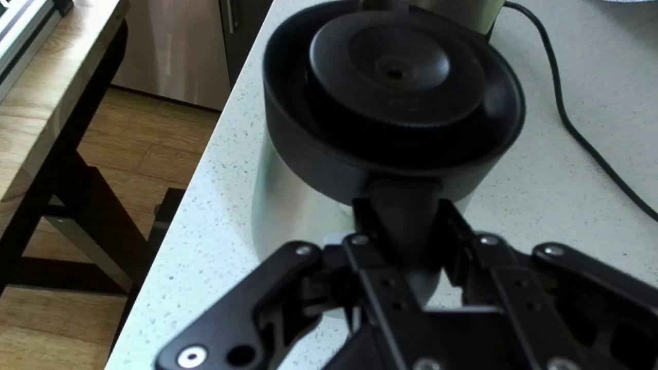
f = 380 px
1. What's the depth of the surface at (x=302, y=125) in this frame?
about 15 centimetres
2. the camera and the table near (x=560, y=205) less than 20 centimetres apart? Return a boolean.
false
3. Work out which of the surface at (x=345, y=93) and the surface at (x=120, y=22) is closer to the camera.
the surface at (x=345, y=93)
